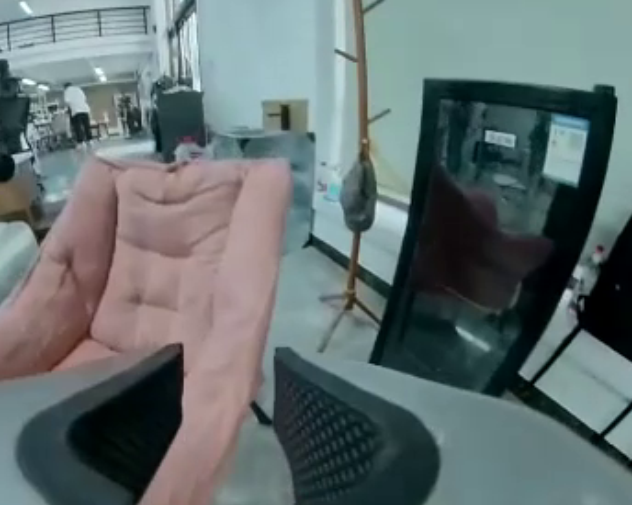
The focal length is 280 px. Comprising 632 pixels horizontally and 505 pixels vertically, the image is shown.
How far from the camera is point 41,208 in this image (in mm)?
1579

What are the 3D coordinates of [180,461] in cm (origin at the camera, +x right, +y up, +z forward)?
(-15.4, -28.3, 29.5)

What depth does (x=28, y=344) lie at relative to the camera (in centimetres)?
39.5

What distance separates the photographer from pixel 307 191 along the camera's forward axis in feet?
5.852

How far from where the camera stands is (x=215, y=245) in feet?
2.044

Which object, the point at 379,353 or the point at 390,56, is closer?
the point at 379,353

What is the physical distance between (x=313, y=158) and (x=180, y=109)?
1.535 m

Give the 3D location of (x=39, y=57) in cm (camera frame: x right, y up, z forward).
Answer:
(-386.3, 285.3, 208.0)

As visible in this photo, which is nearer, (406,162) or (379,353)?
(379,353)

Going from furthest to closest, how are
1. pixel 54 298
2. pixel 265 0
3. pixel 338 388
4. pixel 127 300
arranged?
pixel 265 0
pixel 127 300
pixel 54 298
pixel 338 388

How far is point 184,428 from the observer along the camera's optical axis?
0.334 m

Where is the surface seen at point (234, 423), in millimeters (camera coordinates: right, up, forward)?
(-103, -251, 365)

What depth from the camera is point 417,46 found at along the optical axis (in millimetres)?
1136

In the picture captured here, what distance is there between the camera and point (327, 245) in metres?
1.878

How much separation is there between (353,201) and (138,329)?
0.781m

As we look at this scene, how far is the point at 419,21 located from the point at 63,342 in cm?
182.0

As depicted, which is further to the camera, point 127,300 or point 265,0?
point 265,0

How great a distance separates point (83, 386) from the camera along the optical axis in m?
0.058

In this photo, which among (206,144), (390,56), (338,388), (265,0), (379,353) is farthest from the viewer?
(206,144)

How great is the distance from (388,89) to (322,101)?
0.406 meters

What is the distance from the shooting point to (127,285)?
0.621 metres

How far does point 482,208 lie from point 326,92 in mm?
1328

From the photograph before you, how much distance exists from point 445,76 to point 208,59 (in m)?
2.663
